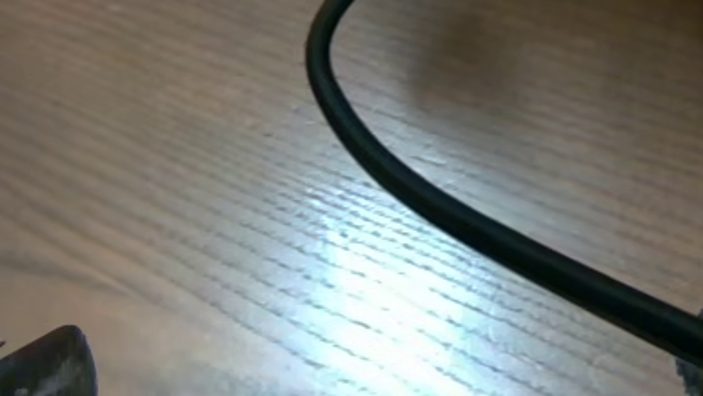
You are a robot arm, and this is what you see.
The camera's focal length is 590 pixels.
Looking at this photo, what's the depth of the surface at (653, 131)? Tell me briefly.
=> Approximately 0.149m.
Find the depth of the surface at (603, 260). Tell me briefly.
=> Depth: 0.161m.
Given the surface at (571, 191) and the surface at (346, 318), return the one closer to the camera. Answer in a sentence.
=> The surface at (571, 191) is the nearer one.
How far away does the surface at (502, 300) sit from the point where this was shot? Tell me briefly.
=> Roughly 0.173m.
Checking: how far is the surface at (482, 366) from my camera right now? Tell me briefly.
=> Approximately 0.180m.
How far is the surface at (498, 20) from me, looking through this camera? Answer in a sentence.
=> I'd say 0.154m.
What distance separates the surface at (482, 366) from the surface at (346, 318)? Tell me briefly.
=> Close to 0.045m.
